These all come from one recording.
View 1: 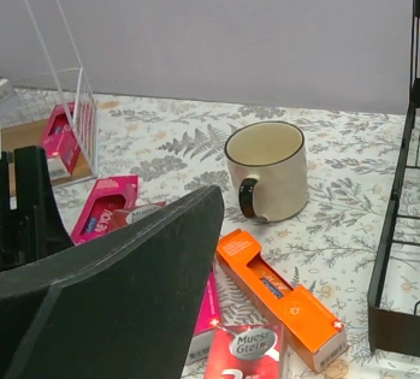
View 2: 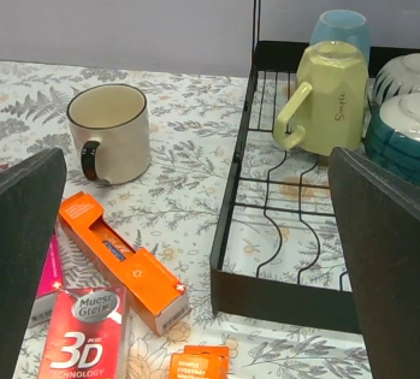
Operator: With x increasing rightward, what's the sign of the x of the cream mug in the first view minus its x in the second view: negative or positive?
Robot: positive
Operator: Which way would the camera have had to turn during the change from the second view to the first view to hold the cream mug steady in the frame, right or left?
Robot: right
